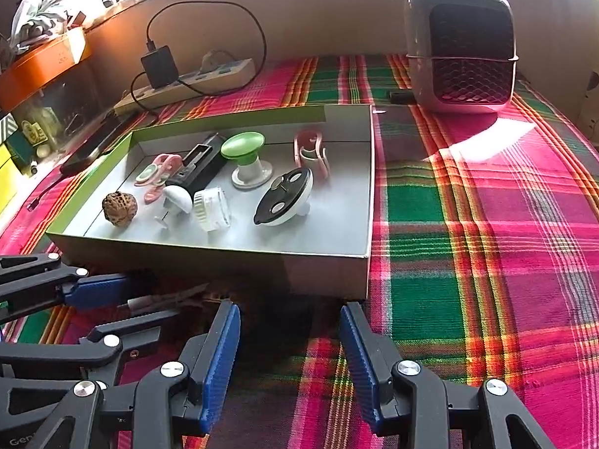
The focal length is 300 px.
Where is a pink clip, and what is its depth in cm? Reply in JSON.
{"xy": [309, 149], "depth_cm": 22.2}
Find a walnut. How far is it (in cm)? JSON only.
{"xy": [120, 207], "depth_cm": 20.7}
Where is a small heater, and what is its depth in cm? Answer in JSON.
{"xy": [460, 29], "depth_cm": 18.7}
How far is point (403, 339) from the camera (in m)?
0.13
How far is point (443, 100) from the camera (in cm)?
23.7
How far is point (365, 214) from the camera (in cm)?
18.4
